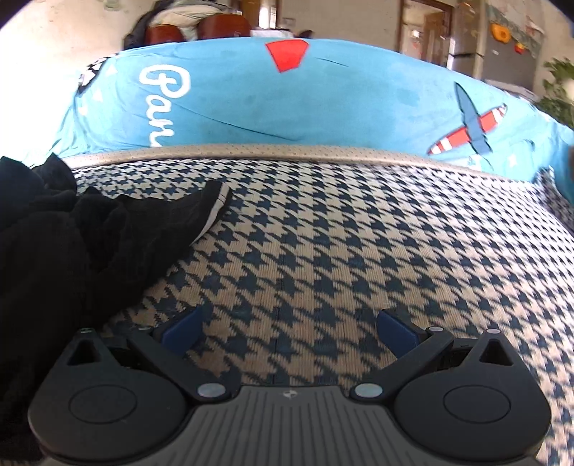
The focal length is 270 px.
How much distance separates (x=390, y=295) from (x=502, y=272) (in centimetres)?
11.9

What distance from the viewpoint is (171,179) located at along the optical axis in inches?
10.32

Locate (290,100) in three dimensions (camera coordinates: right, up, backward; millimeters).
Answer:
(2, 195, -313)

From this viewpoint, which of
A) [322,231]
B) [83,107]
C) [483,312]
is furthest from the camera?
[83,107]

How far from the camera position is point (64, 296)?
89mm

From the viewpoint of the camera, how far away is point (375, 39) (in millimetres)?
2732

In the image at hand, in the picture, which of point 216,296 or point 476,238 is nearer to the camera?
point 216,296

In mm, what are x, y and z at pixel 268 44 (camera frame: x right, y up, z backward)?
(-28, 279, -286)

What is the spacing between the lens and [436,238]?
8.13 inches

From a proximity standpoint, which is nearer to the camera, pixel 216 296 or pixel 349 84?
pixel 216 296

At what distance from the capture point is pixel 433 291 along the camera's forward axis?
16.3 cm

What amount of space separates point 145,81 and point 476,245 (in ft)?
1.49

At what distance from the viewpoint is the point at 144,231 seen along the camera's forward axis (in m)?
0.17

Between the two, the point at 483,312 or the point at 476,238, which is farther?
the point at 476,238

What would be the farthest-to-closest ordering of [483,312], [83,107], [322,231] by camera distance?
[83,107] > [322,231] > [483,312]

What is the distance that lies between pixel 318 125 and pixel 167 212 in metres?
0.23

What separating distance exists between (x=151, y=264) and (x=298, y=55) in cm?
31.8

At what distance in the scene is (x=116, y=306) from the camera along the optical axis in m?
0.14

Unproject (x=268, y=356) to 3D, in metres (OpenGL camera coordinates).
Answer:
(-0.011, -0.055, -0.131)

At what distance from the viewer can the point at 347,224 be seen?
21.7cm

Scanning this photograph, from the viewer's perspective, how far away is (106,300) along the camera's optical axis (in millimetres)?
126

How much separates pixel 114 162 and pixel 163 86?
0.13 meters

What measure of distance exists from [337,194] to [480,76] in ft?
6.76
